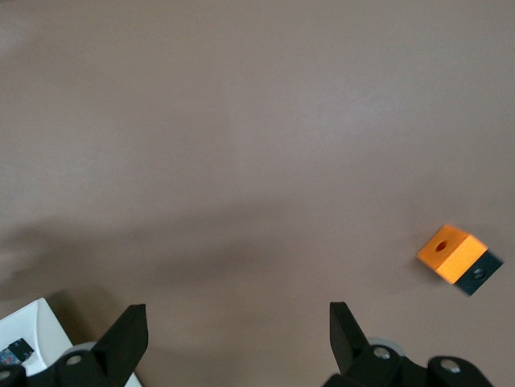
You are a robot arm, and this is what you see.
- Before the grasp: does the orange block near column 453, row 250 fit within a 100 mm grip aperture?
= yes
- From the camera, how far is the orange block near column 453, row 250, in millimeters? Leave out the unit.
= 452
